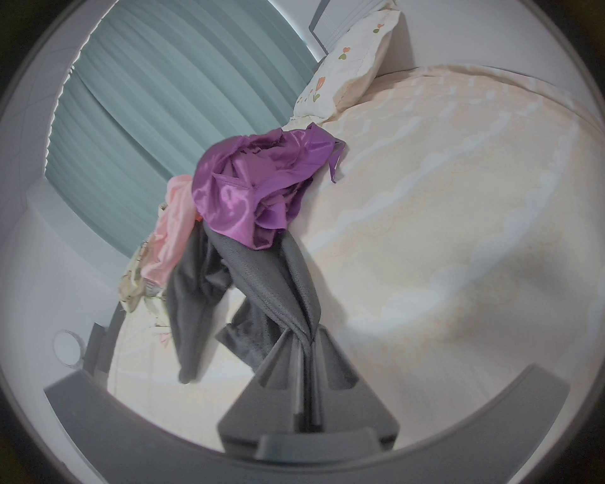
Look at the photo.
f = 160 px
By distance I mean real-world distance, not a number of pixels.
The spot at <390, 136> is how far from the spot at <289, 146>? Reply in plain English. 12.5 cm or so.
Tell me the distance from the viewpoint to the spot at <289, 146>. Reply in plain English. The spot at <289, 146> sits about 18.2 cm away.
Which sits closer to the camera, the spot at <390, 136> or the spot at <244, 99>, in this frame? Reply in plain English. The spot at <390, 136> is in front.
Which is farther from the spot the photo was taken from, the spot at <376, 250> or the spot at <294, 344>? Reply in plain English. Probably the spot at <376, 250>.
